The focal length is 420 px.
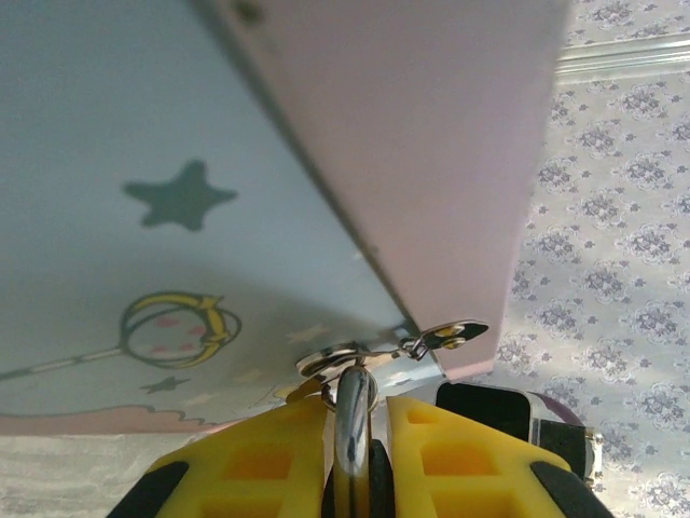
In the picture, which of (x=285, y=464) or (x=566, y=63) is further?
(x=566, y=63)

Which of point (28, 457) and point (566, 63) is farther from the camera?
point (566, 63)

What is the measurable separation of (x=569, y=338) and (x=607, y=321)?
0.059 m

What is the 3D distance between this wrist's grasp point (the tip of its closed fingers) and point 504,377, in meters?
0.614

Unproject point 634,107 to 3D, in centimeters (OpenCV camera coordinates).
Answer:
(45.5, -24.4, 66.9)

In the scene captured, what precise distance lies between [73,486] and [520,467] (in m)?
0.130

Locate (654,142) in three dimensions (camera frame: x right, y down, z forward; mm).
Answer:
(475, -182, 651)

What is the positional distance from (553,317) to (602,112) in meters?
0.345

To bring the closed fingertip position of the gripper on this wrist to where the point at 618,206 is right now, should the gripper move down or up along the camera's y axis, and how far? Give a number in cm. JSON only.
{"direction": "up", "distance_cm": 11.7}

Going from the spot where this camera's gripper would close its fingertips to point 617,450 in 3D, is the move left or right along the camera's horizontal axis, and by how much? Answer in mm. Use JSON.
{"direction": "right", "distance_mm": 371}

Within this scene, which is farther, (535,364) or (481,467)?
(535,364)

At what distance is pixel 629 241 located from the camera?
0.634m

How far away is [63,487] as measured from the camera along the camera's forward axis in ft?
0.400

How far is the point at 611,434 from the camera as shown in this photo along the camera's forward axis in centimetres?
58.9

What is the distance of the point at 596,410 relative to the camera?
600 millimetres

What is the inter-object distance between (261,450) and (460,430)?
34 mm

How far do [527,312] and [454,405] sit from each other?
1.710ft

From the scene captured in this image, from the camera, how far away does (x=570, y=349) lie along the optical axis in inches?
24.64

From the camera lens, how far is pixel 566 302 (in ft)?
2.102

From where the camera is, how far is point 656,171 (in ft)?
2.109

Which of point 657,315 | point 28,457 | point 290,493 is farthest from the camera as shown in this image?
point 657,315

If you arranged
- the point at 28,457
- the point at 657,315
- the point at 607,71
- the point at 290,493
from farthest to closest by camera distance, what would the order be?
the point at 607,71
the point at 657,315
the point at 28,457
the point at 290,493

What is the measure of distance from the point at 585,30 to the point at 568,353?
0.493 meters

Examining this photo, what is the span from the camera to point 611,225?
2.119ft

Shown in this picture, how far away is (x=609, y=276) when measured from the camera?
24.89 inches

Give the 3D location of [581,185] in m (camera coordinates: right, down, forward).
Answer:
(0.369, -0.119, 0.670)

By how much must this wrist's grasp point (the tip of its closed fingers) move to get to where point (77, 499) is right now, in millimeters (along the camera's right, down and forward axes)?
(-84, 37, 33)
